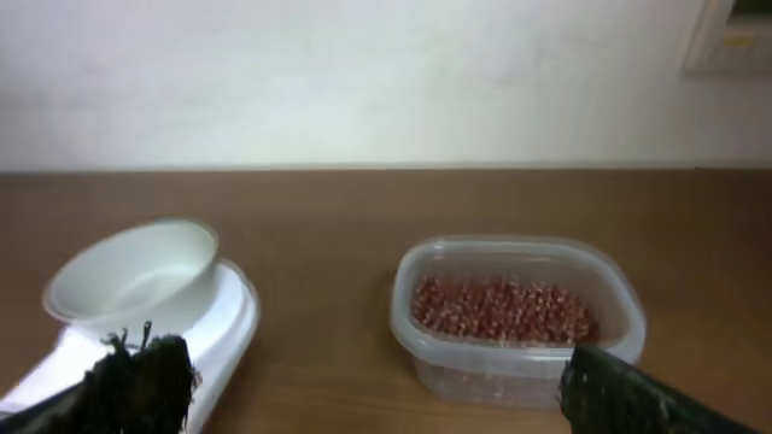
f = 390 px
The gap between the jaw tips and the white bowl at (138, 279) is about 34.4 cm.
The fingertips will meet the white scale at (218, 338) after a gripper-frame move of 12.9 cm to the left, 14.3 cm down and 16.5 cm forward.
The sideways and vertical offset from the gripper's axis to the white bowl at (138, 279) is 22.5 cm to the left and 12.9 cm down.
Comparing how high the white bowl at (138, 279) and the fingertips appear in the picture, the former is higher.
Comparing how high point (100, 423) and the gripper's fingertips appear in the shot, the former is lower.
